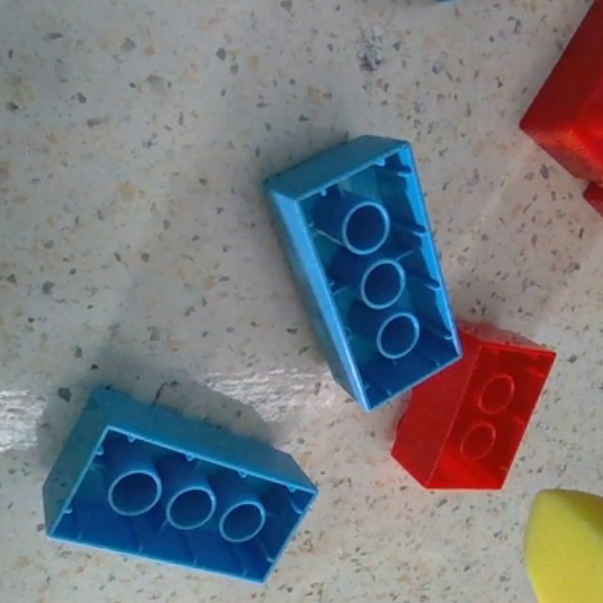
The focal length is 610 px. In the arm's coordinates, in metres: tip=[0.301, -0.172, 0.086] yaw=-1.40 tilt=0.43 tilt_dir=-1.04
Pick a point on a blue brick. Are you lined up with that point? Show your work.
Blue brick: at (179, 484)
Going straight down, the gripper lands at: (145, 342)
Offset right in the picture ≈ 0.002 m
Offset up in the picture ≈ -0.031 m
Picture right, in the arm's axes = (cos(yaw), sin(yaw)) = (cos(-1.40), sin(-1.40)) = (0.170, -0.985)
Picture up, in the arm's axes = (-sin(yaw), cos(yaw)) = (0.985, 0.170)
Move = offset right * picture right + offset up * picture up = 0.002 * (0.170, -0.985) + (-0.031) * (0.985, 0.170) = (-0.030, -0.007) m
Target = tip + move = (0.301, -0.172) + (-0.030, -0.007) = (0.271, -0.179) m
Length of the move = sqrt((-0.030)^2 + (-0.007)^2) = 0.031 m
Lined up (within 0.02 m)? 0.031 >= 0.02, so no
